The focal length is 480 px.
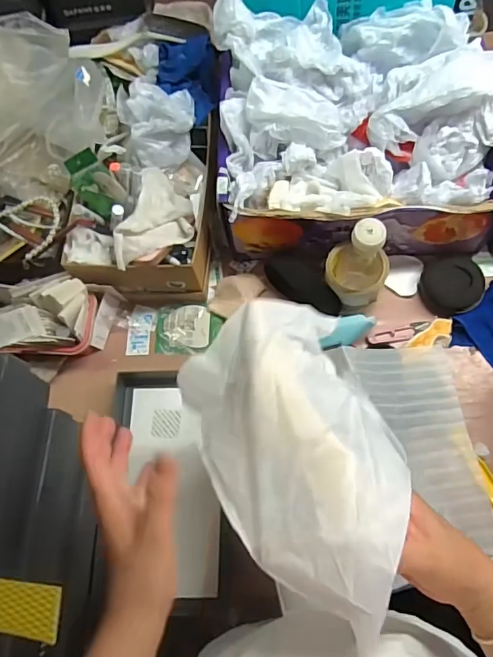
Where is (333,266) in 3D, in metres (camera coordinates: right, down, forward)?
(0.129, -0.090, 0.694)

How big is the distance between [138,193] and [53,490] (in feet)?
1.314

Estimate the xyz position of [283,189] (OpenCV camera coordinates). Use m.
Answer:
(0.053, -0.192, 0.663)

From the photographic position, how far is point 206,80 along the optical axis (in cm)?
75.7

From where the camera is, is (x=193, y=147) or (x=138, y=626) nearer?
(x=138, y=626)

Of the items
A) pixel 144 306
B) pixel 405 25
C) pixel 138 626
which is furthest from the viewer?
pixel 144 306

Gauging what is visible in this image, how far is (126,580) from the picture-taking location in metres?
0.338

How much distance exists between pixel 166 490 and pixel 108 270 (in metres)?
0.419

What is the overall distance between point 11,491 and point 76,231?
0.374 meters

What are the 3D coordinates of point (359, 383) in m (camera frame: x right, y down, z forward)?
(0.142, 0.069, 0.590)

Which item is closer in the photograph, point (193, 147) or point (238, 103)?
point (238, 103)

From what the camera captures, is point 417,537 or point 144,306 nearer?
point 417,537

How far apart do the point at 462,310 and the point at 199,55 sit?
21.97 inches

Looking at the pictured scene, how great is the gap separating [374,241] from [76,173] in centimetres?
42.1

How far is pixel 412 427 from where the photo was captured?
60.5 cm

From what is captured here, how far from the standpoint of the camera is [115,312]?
0.750 metres

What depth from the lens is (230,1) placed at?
64.0 cm

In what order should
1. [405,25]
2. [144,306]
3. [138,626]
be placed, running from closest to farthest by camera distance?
[138,626] → [405,25] → [144,306]

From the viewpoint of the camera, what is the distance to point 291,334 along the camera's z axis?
425 millimetres

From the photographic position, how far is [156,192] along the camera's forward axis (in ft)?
2.353

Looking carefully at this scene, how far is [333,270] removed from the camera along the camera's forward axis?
69.6 cm

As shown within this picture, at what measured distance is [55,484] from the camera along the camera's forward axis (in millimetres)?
519

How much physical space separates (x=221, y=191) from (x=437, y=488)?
0.473 meters
